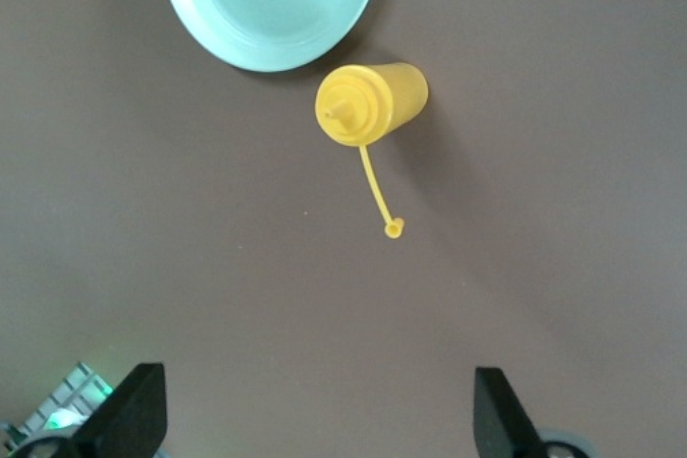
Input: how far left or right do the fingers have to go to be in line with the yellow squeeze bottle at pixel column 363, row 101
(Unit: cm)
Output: Around 1.4 cm right.
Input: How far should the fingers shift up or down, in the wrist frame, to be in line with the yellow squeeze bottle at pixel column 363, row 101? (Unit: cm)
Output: Moving 9.1 cm up aligns it.
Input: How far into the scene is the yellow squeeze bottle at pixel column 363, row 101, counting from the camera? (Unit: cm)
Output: 29.3 cm or so.
